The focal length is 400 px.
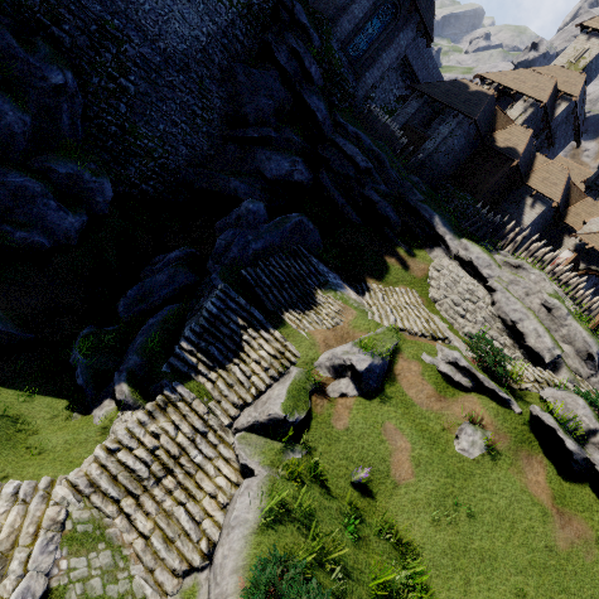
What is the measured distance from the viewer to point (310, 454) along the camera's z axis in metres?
12.6

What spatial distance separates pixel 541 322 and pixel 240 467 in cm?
1617

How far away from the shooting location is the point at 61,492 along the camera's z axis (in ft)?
32.0

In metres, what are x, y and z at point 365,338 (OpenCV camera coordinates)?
(2.59, 1.48, 15.96)

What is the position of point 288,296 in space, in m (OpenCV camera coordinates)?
(-0.48, -0.17, 17.60)

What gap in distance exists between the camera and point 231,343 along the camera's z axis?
14583 millimetres

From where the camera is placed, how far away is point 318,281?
1906 centimetres

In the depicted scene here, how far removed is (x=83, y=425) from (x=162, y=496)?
3.46 meters

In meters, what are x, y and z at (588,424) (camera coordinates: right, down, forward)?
(9.14, 3.90, 12.84)

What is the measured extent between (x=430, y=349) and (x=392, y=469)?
5.58 m

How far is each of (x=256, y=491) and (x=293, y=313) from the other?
7.83 meters

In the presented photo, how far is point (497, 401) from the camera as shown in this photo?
14.8m

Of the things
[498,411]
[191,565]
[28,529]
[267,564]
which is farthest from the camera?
[498,411]

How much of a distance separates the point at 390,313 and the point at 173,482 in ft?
39.5

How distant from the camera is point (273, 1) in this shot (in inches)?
749

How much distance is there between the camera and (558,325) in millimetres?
19982

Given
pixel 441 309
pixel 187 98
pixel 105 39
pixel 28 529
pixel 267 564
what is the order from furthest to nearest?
pixel 441 309 > pixel 187 98 > pixel 105 39 > pixel 28 529 > pixel 267 564

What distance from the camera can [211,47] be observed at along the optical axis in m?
19.1

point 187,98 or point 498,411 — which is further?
point 187,98

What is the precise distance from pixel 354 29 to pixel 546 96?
18.8m

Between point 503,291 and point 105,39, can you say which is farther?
point 503,291

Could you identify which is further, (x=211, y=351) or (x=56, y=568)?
(x=211, y=351)

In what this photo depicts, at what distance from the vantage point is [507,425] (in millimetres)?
14374
